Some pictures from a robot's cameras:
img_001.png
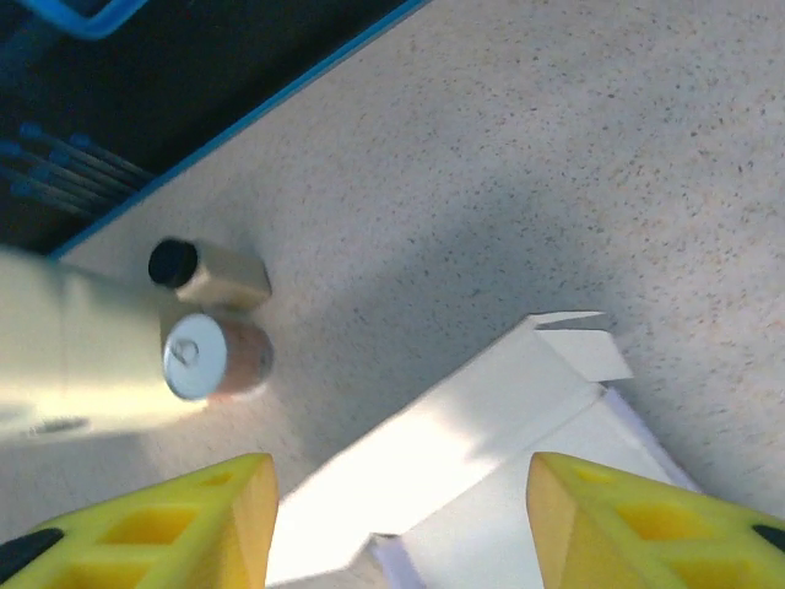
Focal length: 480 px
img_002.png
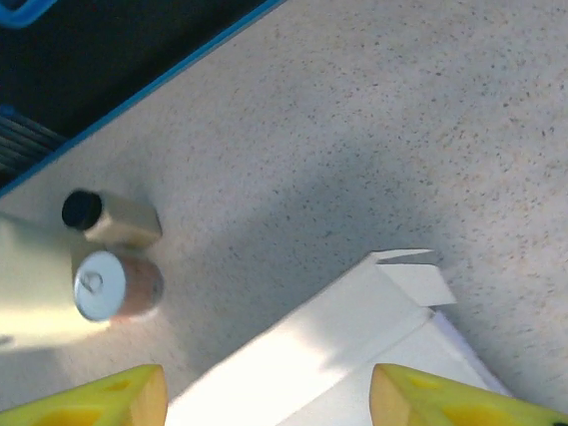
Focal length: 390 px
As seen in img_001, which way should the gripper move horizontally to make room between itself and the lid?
right
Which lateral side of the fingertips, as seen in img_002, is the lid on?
left
